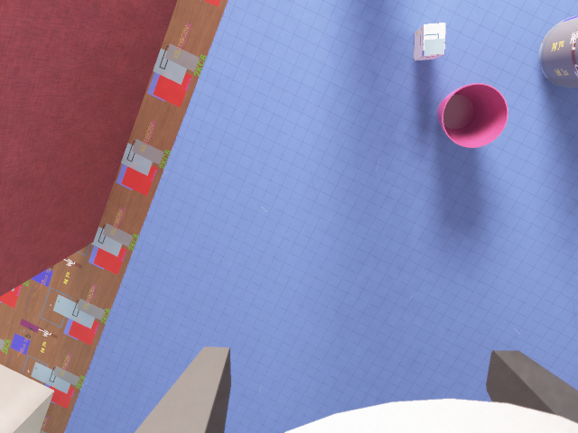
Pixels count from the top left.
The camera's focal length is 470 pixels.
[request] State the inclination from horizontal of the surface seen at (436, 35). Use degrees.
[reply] 0
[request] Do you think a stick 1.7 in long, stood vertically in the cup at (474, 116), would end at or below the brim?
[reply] Yep.
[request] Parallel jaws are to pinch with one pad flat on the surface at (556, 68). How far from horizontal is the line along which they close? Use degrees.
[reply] 0
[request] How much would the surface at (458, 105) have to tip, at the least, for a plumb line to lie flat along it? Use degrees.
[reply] 90
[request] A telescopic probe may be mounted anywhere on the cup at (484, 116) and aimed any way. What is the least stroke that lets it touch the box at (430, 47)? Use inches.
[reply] 1.3
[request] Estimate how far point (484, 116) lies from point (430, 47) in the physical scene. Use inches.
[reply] 3.6
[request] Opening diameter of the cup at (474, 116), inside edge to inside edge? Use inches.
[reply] 2.1
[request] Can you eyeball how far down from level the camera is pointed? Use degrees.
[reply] 73
